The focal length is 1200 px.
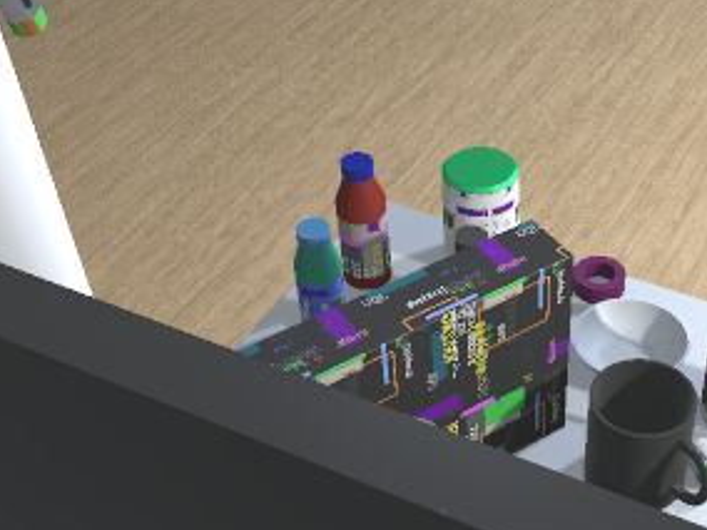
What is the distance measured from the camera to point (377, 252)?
115.9 centimetres

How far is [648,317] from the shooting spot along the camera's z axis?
43.25 inches

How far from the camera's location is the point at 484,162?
1145 millimetres

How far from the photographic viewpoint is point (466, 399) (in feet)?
3.051

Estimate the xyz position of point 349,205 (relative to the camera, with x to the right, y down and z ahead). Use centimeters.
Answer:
(-0.3, -5.5, 112.5)

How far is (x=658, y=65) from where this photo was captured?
8.609 feet

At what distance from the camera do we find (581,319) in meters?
1.087

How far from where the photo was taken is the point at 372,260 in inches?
45.76

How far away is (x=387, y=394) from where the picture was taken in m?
0.876

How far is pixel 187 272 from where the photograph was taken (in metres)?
2.204

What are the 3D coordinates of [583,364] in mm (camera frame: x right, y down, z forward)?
(210, 90, 1083)

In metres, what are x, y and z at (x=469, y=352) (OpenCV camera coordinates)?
(0.087, 0.065, 0.899)
